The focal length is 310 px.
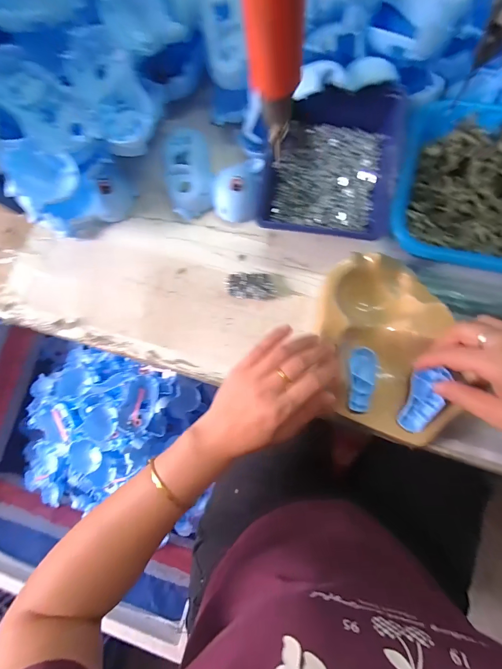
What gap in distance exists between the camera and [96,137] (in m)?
0.337

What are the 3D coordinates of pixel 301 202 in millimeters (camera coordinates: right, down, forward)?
(63, -163, 380)

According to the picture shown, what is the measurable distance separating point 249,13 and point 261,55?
1.9cm

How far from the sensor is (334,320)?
31.9 cm

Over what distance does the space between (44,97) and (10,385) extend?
0.955m

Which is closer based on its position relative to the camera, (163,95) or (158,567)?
(163,95)

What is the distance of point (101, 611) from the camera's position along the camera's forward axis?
25.6 centimetres

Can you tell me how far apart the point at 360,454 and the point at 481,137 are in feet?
1.503

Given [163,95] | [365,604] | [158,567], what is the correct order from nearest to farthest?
[365,604]
[163,95]
[158,567]

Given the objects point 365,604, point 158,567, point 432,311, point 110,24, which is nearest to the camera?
point 365,604

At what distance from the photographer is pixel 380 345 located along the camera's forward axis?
327mm

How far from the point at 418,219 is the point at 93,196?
1.250 feet

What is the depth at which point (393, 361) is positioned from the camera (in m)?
0.320

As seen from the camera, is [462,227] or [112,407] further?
[112,407]

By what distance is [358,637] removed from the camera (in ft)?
0.599

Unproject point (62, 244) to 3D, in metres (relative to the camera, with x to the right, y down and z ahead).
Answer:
(-0.262, -0.125, 0.427)

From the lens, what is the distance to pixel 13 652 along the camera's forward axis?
0.229 m

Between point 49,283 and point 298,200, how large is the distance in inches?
13.66

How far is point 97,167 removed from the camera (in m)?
0.381

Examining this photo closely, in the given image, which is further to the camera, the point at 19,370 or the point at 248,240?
the point at 19,370

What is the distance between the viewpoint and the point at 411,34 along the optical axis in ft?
1.045

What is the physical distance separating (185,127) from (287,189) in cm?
17.4

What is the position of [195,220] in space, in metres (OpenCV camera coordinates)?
(-0.076, -0.155, 0.420)
